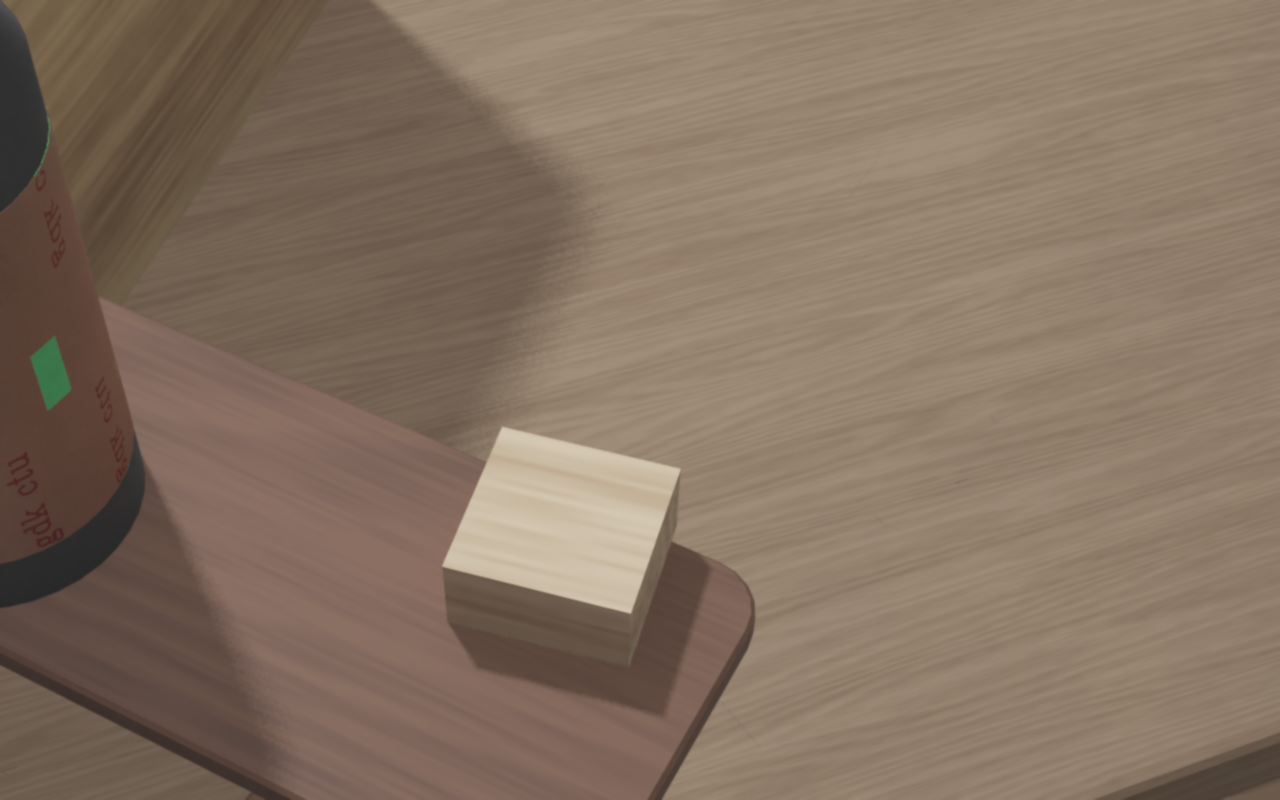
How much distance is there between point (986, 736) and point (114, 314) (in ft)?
0.889

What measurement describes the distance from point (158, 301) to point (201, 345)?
0.700 ft

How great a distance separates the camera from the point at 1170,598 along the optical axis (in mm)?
585

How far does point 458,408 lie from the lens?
0.628m

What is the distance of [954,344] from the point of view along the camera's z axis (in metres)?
0.652

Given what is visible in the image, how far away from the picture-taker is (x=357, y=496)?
0.424 metres

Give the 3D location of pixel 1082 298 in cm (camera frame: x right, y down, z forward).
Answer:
(15.4, -3.5, 66.7)

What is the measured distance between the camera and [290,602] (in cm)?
40.6

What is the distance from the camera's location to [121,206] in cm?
63.6

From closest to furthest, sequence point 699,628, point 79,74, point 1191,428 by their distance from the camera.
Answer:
point 699,628, point 79,74, point 1191,428

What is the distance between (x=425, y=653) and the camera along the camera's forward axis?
1.307 ft

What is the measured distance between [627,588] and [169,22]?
13.27 inches

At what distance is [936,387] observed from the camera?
0.639 meters

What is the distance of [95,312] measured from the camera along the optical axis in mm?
381

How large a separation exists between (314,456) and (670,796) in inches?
6.53

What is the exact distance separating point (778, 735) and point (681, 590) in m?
0.154

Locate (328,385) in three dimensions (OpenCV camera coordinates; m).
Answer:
(-0.103, -0.005, 0.633)

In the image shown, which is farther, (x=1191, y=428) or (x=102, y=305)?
(x=1191, y=428)

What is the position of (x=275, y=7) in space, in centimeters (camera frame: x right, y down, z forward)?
(-13.6, -14.7, 71.7)

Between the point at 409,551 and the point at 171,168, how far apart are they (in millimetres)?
297

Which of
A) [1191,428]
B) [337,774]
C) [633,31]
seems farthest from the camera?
[633,31]

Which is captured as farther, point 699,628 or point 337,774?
point 699,628

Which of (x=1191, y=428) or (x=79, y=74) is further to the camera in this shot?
(x=1191, y=428)
